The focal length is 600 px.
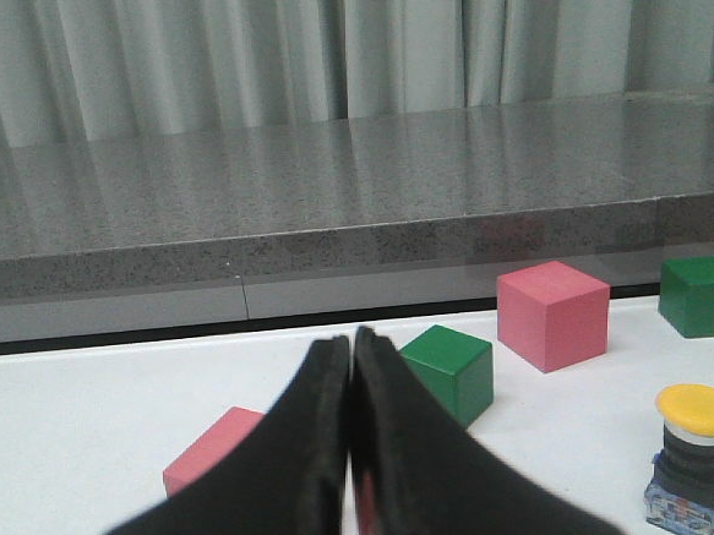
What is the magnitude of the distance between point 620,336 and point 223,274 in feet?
1.09

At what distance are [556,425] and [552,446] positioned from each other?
0.065 ft

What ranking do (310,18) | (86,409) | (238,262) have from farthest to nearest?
1. (310,18)
2. (238,262)
3. (86,409)

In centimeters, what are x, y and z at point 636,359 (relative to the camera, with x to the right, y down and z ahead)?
(21.1, 6.9, 46.6)

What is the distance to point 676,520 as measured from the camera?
0.32 metres

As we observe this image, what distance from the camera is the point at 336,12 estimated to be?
101.7 centimetres

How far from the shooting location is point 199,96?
1.04 meters

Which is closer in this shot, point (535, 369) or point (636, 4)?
point (535, 369)

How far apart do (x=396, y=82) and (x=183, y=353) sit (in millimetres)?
695

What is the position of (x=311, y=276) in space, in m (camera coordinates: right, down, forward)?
(-0.040, 0.007, 0.532)

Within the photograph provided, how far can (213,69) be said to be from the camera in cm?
103.5

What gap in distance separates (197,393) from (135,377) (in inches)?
2.47

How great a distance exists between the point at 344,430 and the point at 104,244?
1.569ft

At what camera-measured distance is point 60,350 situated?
54.2 centimetres

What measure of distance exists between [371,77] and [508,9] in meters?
0.25

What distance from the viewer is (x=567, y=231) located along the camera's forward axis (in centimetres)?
52.0

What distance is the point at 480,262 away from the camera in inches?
20.90

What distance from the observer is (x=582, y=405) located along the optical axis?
421mm

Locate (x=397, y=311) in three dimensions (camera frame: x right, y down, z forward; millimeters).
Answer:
(37, 40, 557)

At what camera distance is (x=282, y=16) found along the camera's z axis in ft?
3.35

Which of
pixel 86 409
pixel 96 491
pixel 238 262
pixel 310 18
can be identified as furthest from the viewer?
pixel 310 18

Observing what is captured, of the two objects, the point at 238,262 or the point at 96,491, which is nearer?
the point at 96,491

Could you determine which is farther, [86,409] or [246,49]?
[246,49]
